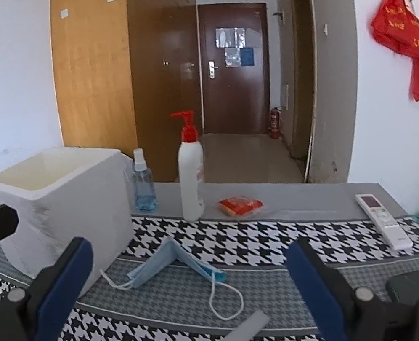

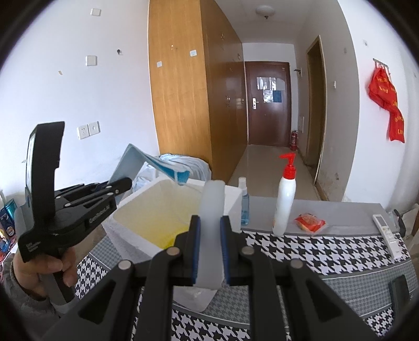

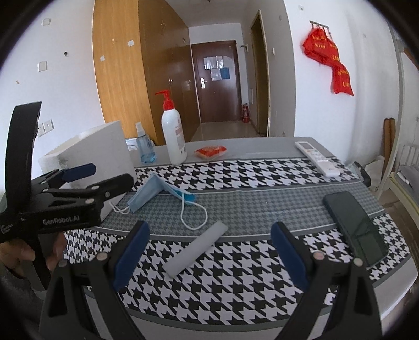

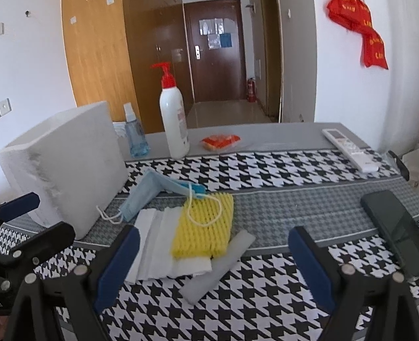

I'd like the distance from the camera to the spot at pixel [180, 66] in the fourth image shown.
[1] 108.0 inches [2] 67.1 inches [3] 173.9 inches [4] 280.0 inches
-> 1
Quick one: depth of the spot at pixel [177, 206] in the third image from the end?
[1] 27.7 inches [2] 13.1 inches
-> 2
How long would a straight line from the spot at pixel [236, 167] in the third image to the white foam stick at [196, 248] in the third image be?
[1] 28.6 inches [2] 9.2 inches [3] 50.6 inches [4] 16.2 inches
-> 2
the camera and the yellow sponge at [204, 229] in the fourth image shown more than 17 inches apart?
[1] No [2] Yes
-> 1
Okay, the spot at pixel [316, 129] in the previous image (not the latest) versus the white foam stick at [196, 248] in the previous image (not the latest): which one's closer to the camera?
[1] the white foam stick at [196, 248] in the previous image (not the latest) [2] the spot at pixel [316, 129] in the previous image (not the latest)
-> 1
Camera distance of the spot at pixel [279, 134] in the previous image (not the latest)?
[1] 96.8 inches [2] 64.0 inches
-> 2
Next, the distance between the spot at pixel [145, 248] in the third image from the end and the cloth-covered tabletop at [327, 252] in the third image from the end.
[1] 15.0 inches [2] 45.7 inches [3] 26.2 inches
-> 1
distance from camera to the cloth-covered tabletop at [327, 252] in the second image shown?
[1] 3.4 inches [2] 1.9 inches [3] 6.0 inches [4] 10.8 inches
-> 4
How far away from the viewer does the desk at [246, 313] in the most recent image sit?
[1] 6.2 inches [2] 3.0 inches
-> 1
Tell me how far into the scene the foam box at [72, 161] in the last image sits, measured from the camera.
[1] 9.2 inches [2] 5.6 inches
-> 1
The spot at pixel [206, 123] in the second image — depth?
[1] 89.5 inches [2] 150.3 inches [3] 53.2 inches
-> 3
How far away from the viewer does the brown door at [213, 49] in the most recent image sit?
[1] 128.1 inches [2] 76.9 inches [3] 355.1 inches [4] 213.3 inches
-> 1
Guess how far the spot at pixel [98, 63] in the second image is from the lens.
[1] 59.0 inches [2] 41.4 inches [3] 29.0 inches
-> 3
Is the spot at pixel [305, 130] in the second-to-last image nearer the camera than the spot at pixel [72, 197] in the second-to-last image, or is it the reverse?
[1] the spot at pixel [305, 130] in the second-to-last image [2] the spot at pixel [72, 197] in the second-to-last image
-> 2
